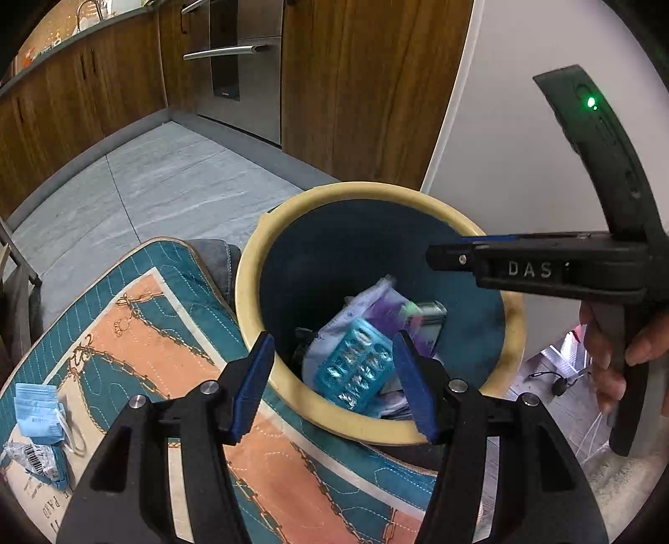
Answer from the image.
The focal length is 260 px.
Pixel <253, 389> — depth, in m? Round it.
0.08 m
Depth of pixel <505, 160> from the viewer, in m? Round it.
0.21 m
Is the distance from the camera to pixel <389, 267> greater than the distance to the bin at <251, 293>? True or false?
True
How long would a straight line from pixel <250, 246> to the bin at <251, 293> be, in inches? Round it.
2 in
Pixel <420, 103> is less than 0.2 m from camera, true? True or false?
False
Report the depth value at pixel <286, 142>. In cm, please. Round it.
60 cm
